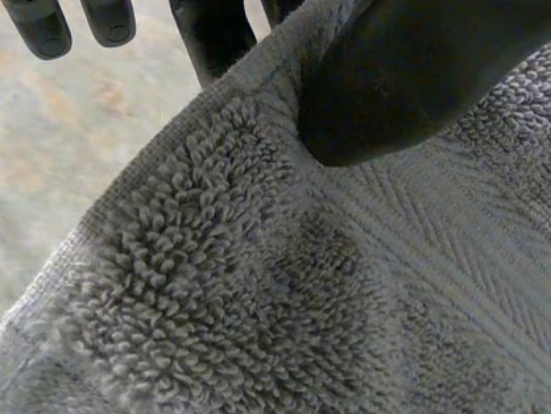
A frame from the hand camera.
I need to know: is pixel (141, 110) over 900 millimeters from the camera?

no

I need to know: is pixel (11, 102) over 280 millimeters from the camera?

yes

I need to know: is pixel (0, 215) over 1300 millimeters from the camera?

no

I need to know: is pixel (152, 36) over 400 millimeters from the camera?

yes

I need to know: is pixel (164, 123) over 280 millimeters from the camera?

yes

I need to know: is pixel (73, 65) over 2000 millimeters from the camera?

no

